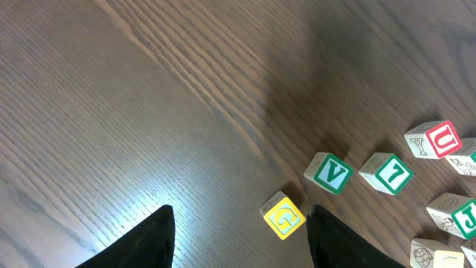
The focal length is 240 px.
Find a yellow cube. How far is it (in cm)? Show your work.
Pixel: (285, 218)
Endpoints: (270, 225), (294, 204)
Span in the image = sqrt((294 - 270)^2 + (225 - 204)^2) = 32 px
True span: about 3.0 cm
Depth = focal length * true span / span in the image = 240 * 3.0 / 32 = 22.5 cm
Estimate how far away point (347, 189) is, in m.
0.260
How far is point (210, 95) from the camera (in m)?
0.258
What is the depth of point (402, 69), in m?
0.269
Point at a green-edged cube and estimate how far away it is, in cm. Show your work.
Pixel: (328, 171)
Endpoints: (319, 186), (337, 159)
Span in the image = sqrt((337 - 319)^2 + (186 - 159)^2) = 32 px
True span: about 3.1 cm
Depth = focal length * true span / span in the image = 240 * 3.1 / 32 = 23.2 cm
